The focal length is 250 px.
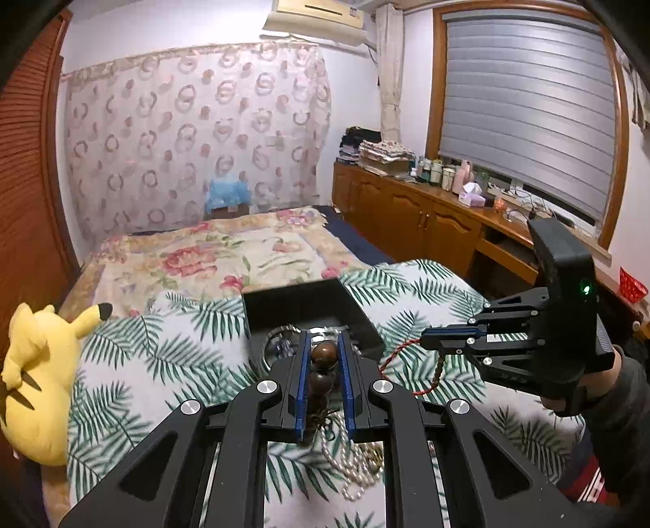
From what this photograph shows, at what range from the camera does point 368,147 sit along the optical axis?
5.538 ft

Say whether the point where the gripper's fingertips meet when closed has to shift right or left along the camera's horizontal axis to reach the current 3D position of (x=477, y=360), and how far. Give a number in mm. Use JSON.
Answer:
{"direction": "right", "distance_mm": 116}

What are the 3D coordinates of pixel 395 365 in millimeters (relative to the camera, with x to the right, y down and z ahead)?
(86, 109, 284)

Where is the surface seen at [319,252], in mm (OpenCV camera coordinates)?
(-21, -107, 1110)

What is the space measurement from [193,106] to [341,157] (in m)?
1.378

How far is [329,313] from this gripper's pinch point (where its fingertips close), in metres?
0.216

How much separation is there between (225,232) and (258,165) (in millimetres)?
944

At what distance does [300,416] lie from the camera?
0.072m

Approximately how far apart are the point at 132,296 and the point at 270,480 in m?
0.886

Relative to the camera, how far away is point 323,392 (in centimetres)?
11.6

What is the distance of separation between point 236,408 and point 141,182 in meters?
2.108

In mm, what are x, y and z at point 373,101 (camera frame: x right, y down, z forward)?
(469, -1664, 1926)

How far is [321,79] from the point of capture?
5.427ft

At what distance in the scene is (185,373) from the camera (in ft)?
0.802

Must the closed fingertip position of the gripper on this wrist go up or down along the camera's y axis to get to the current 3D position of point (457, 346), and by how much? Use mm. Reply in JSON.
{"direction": "down", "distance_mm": 23}

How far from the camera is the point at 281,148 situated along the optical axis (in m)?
1.873

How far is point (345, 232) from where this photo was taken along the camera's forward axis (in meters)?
1.321

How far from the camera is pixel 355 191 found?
199.1cm

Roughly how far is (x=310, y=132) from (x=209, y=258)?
4.906 feet

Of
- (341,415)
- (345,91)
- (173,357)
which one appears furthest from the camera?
(345,91)

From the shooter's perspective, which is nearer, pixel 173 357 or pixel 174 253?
pixel 173 357

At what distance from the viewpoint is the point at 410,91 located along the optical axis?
1603 mm

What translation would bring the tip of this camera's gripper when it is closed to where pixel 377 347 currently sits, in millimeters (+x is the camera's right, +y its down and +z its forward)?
(52, 36, 106)

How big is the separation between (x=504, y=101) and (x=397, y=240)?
4.325 ft

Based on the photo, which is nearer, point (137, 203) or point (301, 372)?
point (301, 372)

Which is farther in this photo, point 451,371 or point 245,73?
point 245,73

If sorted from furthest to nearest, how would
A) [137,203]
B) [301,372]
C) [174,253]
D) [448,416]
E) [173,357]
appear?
[137,203] > [174,253] > [173,357] > [301,372] > [448,416]
